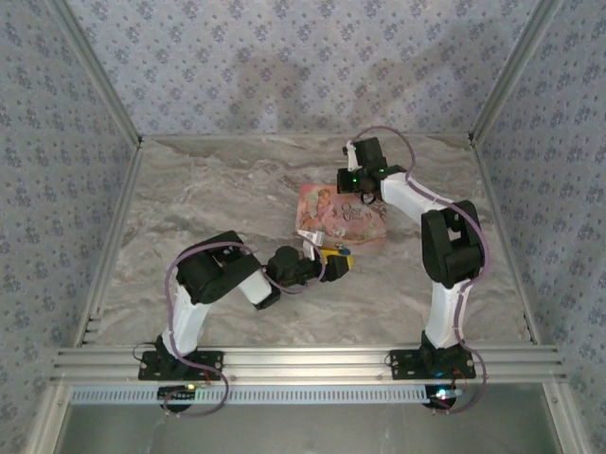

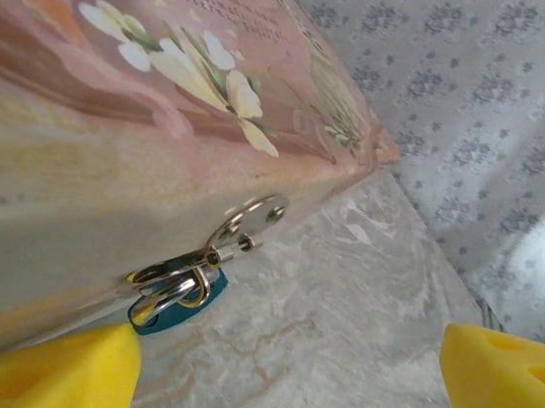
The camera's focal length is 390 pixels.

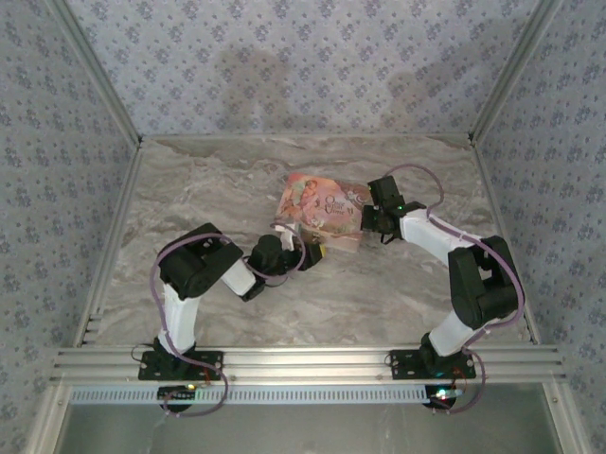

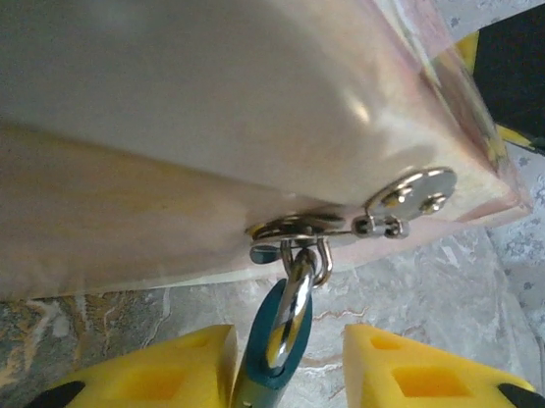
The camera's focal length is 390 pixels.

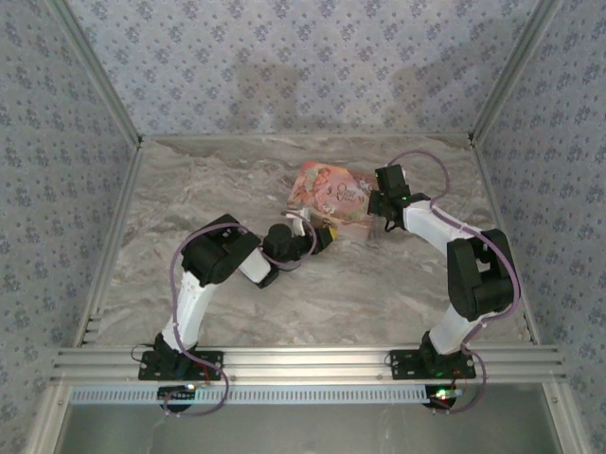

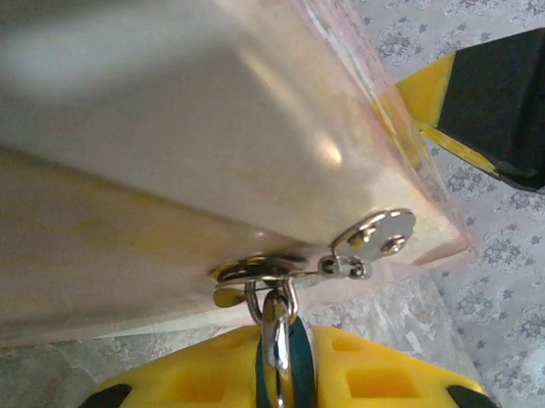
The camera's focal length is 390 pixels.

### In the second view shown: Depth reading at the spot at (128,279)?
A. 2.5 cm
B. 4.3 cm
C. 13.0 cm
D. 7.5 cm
D

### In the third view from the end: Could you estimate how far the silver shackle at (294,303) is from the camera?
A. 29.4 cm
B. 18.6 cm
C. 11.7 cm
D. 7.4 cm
D

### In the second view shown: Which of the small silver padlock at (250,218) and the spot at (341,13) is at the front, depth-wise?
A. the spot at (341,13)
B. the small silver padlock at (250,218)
B

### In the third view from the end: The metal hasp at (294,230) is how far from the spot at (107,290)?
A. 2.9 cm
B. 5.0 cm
B

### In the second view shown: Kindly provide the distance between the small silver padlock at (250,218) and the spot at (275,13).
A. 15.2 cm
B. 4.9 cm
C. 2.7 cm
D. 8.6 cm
D

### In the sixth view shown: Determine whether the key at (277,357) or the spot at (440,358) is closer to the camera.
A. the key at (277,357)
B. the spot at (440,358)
A

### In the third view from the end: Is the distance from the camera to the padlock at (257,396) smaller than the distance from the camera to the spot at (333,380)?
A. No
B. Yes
B

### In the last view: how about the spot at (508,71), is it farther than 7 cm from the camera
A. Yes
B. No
A

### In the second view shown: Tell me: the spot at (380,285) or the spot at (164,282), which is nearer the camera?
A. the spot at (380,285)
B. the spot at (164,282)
B

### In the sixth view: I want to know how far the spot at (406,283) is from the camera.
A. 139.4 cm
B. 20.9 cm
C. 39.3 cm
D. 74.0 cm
C

